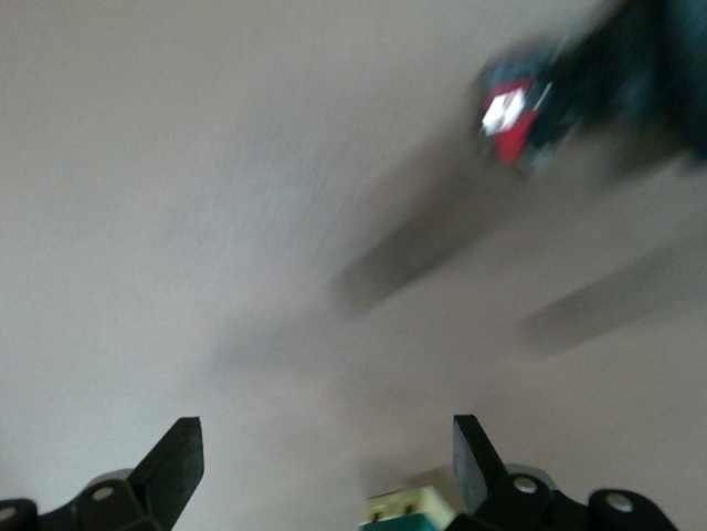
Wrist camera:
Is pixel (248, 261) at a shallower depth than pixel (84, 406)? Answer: yes
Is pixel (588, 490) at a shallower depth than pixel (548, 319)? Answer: no
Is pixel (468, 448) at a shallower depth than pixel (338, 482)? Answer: yes
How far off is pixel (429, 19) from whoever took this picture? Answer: 0.129 m
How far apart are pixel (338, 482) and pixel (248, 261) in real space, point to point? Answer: 0.147 m
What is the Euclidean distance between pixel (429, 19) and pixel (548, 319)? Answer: 0.115 m
